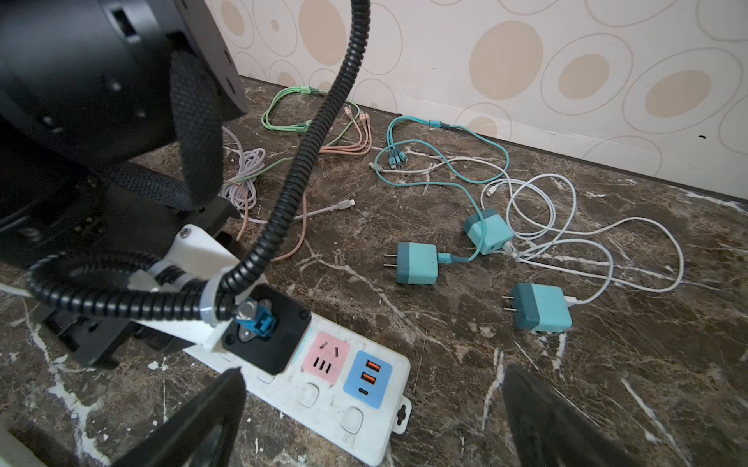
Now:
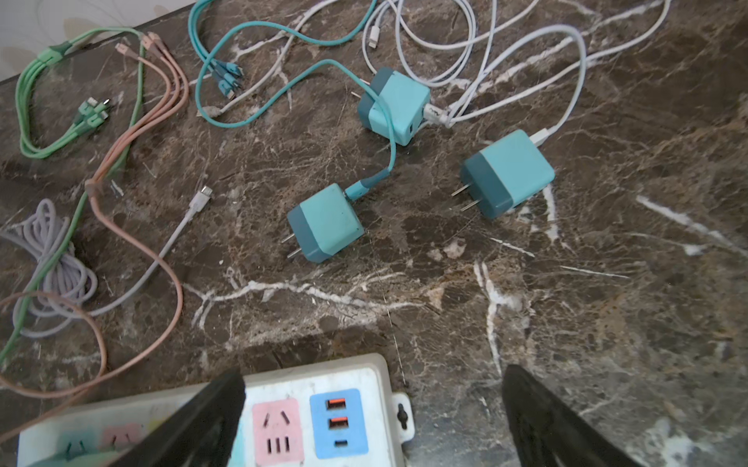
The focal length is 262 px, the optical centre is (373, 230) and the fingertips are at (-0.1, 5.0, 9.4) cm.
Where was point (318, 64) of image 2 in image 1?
[452, 183]
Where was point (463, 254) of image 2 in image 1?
[491, 338]
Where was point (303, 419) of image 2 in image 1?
[347, 360]
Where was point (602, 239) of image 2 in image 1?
[589, 390]
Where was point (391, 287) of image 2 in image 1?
[434, 326]
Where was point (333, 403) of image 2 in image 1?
[371, 365]
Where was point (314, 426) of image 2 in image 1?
[352, 369]
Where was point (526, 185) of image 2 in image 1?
[552, 318]
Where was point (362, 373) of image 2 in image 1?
[400, 359]
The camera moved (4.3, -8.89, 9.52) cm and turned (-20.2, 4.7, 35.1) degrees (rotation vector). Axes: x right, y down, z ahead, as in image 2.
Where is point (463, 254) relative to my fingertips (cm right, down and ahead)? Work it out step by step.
Match in image 1: (491, 338)
Lens distortion: small, but non-square pixels can throw off triangulation
Depth ≈ 19.3 cm
Right of the camera = (x − centre x) × depth / focal length = (463 − 373) × 19.3 / 262 = 6.6 cm
Down from the camera = (y − centre y) × depth / focal length = (254 − 230) × 19.3 / 262 = 1.8 cm
From the fingertips = (right, down, depth) − fingertips = (6.6, 1.8, 19.3) − (-0.1, 5.0, 9.4) = (6.7, -3.2, 9.9) cm
Between the fingers? no
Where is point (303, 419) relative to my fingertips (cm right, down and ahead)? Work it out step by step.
Match in image 1: (347, 360)
Lens distortion: small
With the camera's turn undone = (347, 360) rotated by (20.2, -4.7, -35.1) degrees = (376, 262)
Parallax in y = 262 − 419 = -157 px
Pixels from centre = 262 − 230 = 32 px
Depth = (focal length × move down − pixels from centre × move ahead) / parallax = (262 × (-8.89) − 32 × 9.52) / (-157) = (-2329.18 − 304.64) / (-157) = -2633.82 / (-157) = 16.8 cm
Right of the camera ≈ -4.5 cm
Down from the camera ≈ 11.4 cm
From the fingertips = (right, down, depth) − fingertips = (-4.5, 11.4, 16.8) − (-0.1, 5.0, 9.4) = (-4.4, 6.4, 7.4) cm
Between the fingers? no
